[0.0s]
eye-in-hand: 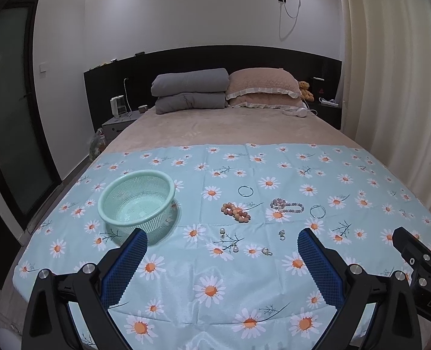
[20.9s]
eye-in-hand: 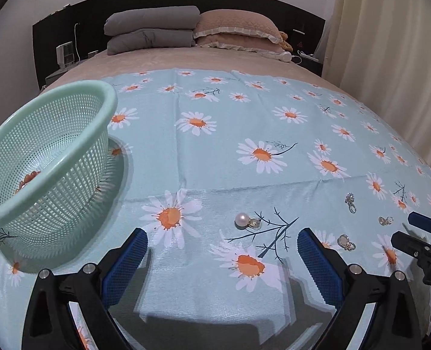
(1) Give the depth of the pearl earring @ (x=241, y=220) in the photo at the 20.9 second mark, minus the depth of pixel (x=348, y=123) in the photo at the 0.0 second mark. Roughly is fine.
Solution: -4 ft
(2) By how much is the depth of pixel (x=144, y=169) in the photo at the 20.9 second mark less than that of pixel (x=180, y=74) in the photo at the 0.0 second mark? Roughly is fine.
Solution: 4 ft
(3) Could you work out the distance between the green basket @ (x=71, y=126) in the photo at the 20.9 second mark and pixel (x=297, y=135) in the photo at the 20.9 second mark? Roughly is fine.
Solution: 1 ft
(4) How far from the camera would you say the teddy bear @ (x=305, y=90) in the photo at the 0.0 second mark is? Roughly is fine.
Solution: 5 ft
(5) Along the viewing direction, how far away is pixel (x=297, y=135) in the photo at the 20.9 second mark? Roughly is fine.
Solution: 1 ft
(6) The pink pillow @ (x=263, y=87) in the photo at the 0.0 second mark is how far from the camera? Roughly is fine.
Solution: 5 ft
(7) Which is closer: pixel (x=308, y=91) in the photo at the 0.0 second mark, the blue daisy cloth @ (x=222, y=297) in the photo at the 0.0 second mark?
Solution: the blue daisy cloth @ (x=222, y=297) in the photo at the 0.0 second mark
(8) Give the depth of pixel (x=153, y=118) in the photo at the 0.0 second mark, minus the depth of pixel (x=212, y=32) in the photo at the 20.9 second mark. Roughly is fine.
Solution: 1 ft
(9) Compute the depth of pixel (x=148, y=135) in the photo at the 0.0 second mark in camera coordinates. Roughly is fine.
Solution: 3 ft
